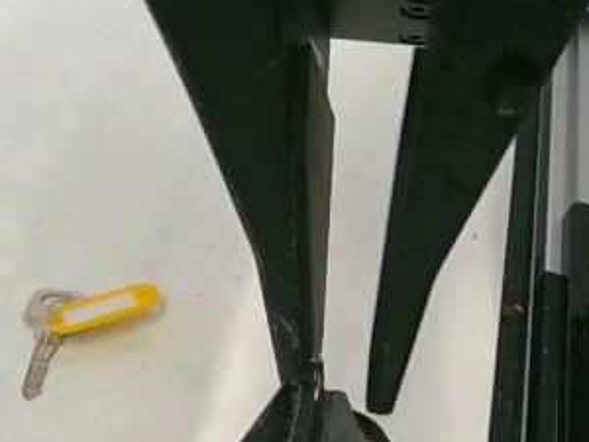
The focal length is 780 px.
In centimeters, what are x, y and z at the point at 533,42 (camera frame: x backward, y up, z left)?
(-10.2, 2.3, -3.1)

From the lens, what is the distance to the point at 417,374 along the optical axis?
0.356 m

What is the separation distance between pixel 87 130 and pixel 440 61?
0.335 metres

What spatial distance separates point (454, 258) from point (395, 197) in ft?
0.956

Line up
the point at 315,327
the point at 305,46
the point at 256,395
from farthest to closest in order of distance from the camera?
the point at 256,395, the point at 315,327, the point at 305,46

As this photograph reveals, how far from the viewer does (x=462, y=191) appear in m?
0.121

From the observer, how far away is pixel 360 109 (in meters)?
0.469

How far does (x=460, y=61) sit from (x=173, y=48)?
4.0 cm

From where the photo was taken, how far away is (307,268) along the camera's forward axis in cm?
13.8

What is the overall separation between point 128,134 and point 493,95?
0.331 metres

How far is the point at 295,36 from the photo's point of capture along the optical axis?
116mm

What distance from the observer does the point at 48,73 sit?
437mm

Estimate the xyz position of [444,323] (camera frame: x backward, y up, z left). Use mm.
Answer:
(-378, -51, -75)

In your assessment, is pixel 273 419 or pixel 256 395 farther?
pixel 256 395

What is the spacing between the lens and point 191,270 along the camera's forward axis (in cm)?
36.9

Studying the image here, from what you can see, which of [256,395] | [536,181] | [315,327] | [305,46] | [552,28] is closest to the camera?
[552,28]

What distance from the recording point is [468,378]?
14.17 inches

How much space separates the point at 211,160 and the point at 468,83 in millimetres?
317

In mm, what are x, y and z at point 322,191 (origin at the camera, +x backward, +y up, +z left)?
(-147, 5, -6)

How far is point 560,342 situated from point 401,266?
0.898 ft

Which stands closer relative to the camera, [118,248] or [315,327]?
[315,327]

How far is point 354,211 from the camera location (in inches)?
16.31
